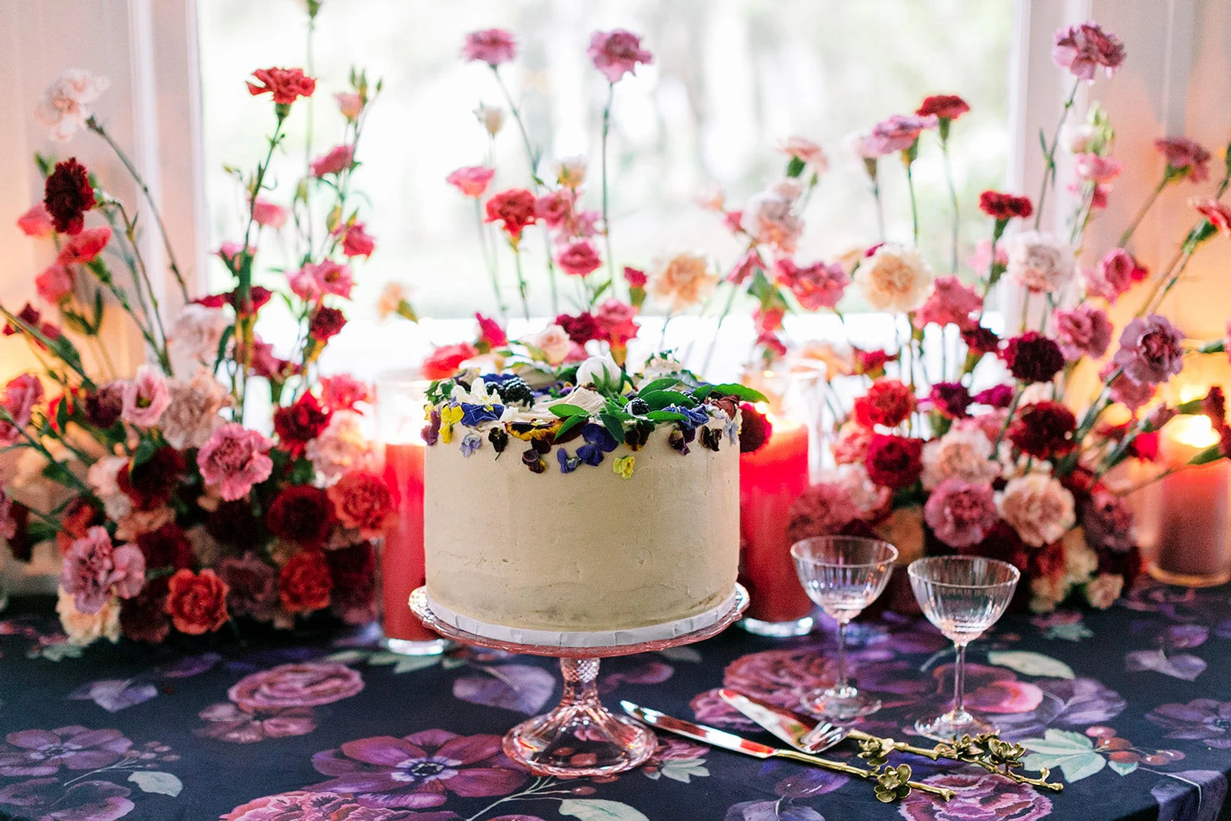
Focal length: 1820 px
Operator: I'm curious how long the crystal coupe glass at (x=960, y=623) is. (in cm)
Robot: 14 cm
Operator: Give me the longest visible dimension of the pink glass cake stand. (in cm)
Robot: 23 cm
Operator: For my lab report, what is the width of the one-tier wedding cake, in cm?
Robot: 22 cm
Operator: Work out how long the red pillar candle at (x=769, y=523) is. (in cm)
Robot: 18 cm
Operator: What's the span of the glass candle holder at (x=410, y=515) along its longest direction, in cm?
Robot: 23 cm
